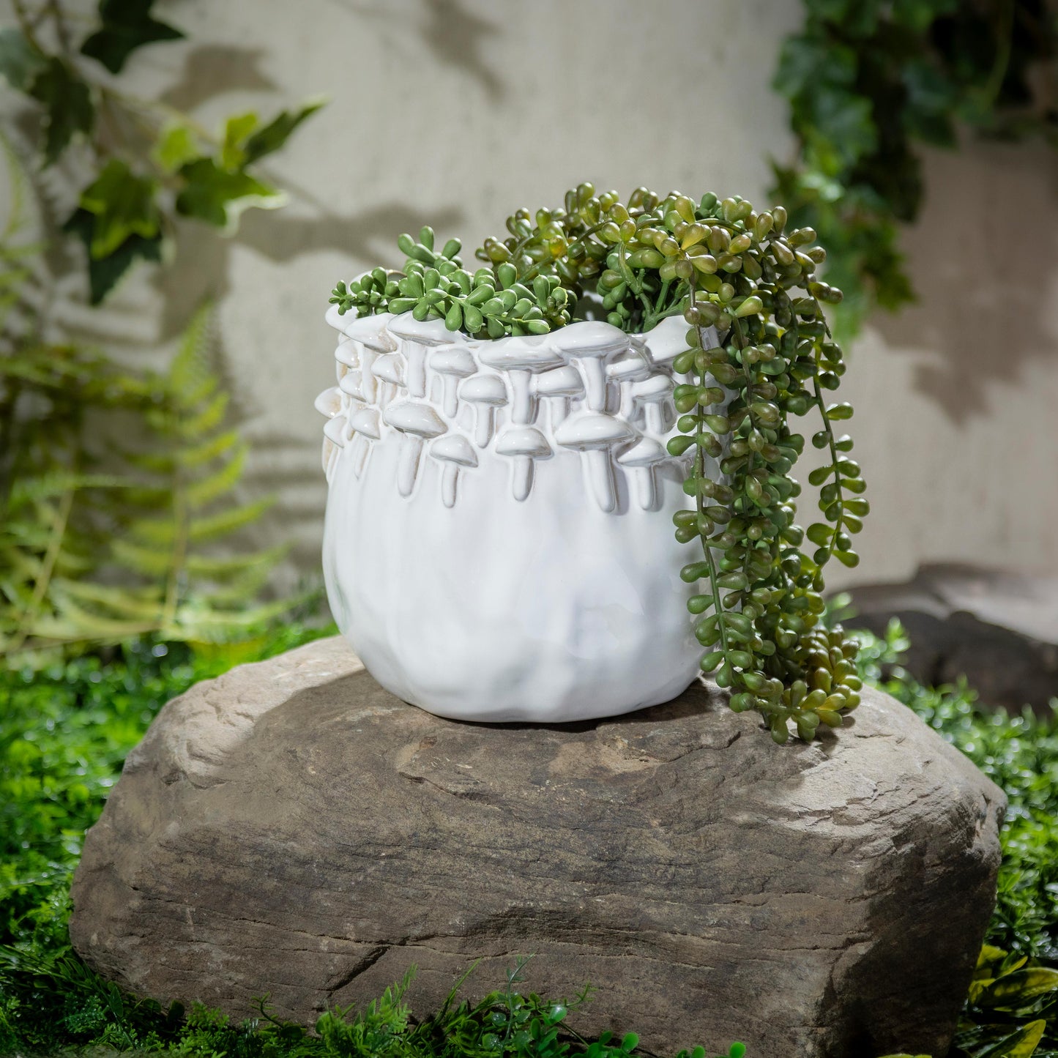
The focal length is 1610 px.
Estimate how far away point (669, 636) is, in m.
0.657
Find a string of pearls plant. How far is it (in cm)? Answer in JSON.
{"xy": [734, 370], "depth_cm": 62.8}
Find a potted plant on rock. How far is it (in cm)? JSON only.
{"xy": [592, 468], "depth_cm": 64.1}
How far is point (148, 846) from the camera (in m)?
0.671
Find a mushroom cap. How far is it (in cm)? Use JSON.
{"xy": [520, 354], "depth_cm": 62.5}
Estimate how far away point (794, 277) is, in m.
0.662
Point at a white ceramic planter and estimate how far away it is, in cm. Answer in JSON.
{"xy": [507, 516], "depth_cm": 64.2}
